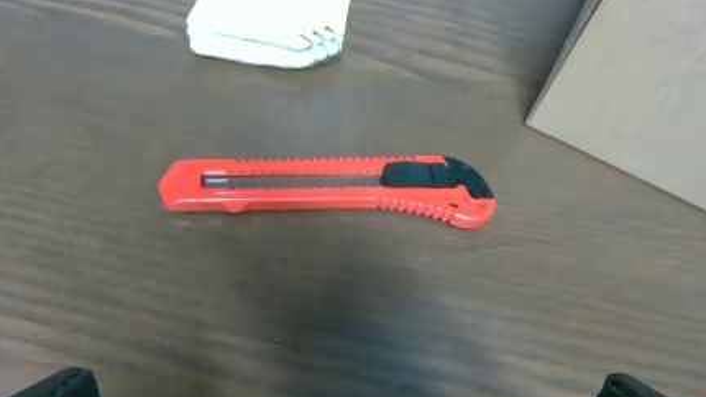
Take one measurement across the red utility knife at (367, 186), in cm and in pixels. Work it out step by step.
Physical span ≈ 14.4 cm
Edges: (165, 174), (493, 194)
Apparent span = √((493 − 165)² + (194 − 174)²) = 329 px
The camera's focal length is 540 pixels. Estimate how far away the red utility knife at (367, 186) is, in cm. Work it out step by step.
Depth = focal length × physical span ÷ apparent span = 540 × 14.4 ÷ 329 = 23.6 cm
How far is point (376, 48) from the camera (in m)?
0.306
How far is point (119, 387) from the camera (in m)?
0.185
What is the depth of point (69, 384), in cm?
8.9
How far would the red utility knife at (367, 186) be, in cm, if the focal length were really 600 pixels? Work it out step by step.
Depth = focal length × physical span ÷ apparent span = 600 × 14.4 ÷ 329 = 26.3 cm
